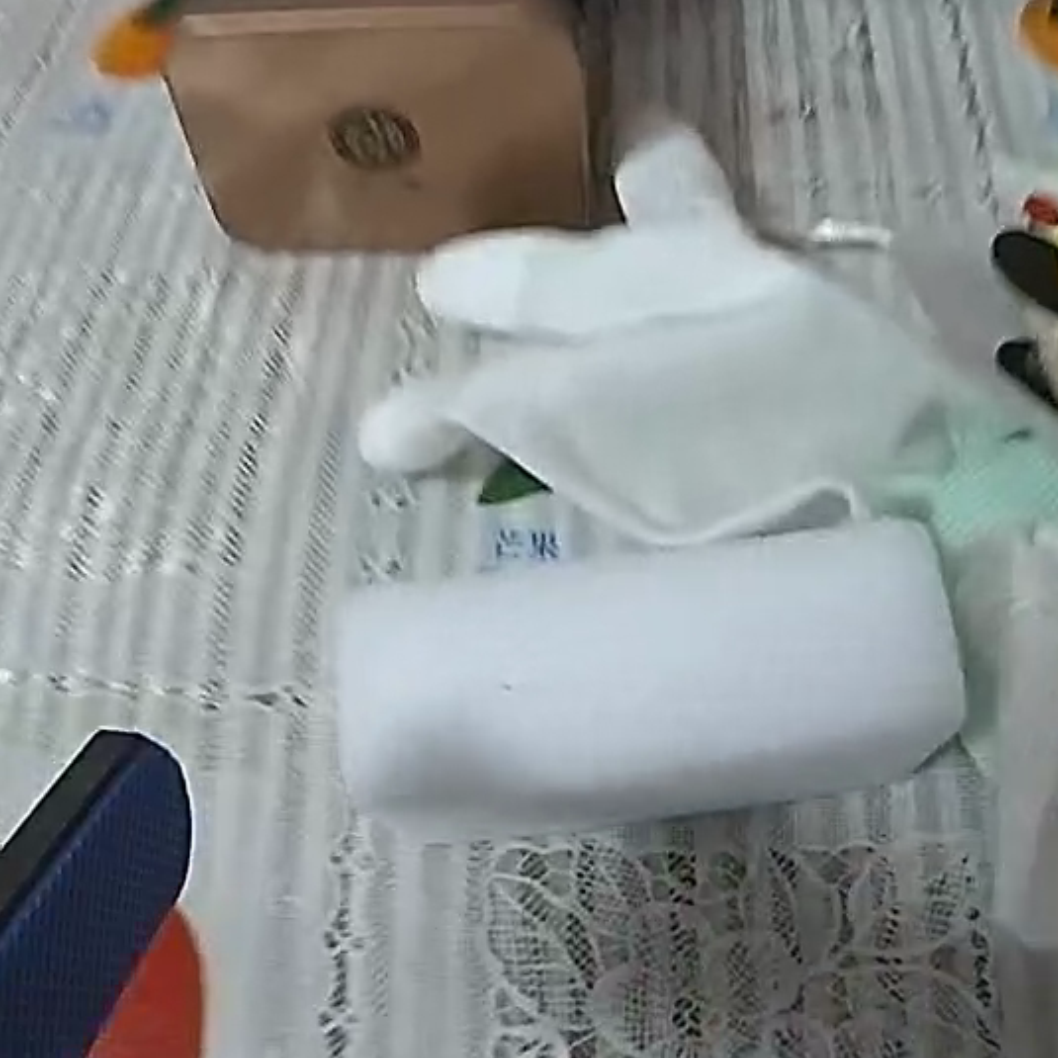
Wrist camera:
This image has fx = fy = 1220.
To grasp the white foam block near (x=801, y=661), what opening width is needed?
3.7 cm.
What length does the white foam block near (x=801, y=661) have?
8.3 cm.
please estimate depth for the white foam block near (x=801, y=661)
15.7 cm.
